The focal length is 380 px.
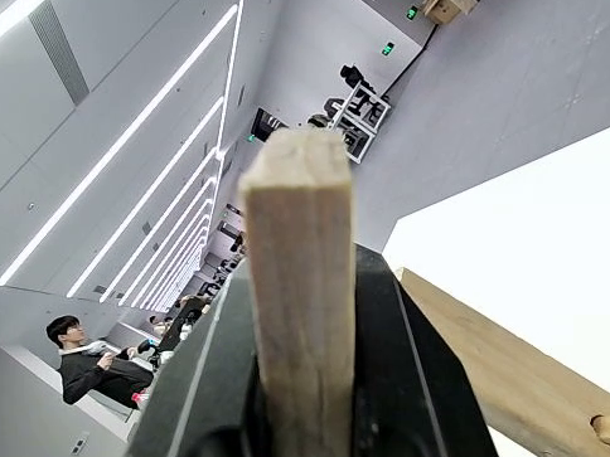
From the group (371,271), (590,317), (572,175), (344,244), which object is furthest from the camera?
(572,175)

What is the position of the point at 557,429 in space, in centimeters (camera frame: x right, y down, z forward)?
(9.6, 7.7, 14.5)

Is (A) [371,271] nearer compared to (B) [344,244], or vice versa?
(B) [344,244]

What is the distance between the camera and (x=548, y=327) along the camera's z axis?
37.3 centimetres

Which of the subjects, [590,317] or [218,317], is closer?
[218,317]

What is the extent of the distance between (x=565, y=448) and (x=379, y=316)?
13.2 cm

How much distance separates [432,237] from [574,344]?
36.0 cm

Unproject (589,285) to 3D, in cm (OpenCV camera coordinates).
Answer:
(26.5, 5.3, 35.9)

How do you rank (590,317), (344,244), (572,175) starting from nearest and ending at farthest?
(344,244) → (590,317) → (572,175)

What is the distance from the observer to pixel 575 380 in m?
0.159

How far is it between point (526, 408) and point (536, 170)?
46.4cm

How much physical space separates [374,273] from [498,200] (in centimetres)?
56.1

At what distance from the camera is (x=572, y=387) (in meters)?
0.157

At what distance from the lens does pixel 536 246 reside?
1.468ft

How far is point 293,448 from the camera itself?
0.216 ft

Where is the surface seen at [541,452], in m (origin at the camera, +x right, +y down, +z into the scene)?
(0.093, 0.088, 0.150)

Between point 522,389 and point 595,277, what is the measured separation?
277 millimetres

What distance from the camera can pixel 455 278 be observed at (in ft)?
1.834

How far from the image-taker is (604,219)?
0.383m

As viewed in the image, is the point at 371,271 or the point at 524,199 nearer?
the point at 371,271

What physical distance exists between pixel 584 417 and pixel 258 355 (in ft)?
0.511

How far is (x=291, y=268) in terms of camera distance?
0.184 feet

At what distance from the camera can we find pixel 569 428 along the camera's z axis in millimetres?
146
